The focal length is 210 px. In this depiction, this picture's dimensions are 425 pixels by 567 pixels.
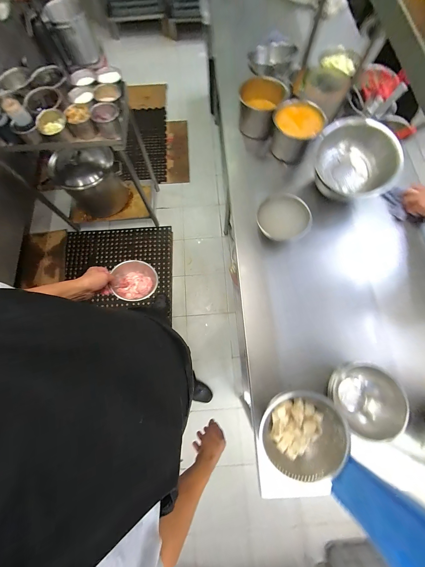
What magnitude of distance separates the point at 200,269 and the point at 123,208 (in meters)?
0.777

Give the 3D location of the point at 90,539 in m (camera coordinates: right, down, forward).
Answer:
(-0.088, 0.184, 0.152)

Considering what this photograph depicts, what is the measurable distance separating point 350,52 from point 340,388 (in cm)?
139.2

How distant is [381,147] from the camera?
66.8cm

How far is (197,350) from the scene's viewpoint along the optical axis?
152.0cm

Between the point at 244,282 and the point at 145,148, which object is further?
the point at 145,148

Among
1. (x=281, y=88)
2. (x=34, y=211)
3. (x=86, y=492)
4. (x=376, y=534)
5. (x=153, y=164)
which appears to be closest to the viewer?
(x=86, y=492)

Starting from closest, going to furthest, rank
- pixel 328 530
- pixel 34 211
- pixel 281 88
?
pixel 281 88
pixel 328 530
pixel 34 211

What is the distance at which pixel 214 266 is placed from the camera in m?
1.652

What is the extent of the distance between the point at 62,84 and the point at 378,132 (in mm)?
1474

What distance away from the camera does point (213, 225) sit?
1.788 metres

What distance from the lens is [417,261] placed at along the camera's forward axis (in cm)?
77.7

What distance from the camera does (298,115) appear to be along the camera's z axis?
75.3 cm

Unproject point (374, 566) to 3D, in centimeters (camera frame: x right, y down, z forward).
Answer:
(80.7, 140.6, 105.4)

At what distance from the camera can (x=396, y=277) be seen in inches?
32.60

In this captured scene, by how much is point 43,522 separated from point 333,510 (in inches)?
73.40

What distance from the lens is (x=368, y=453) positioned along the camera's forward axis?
0.678 m

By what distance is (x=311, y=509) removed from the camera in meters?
1.314

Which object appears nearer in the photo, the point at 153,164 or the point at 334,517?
the point at 334,517

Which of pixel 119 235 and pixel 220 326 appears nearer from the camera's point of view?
pixel 220 326

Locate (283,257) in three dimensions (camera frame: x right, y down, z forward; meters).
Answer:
(0.369, -0.136, 1.102)

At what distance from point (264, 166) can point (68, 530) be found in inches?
41.85
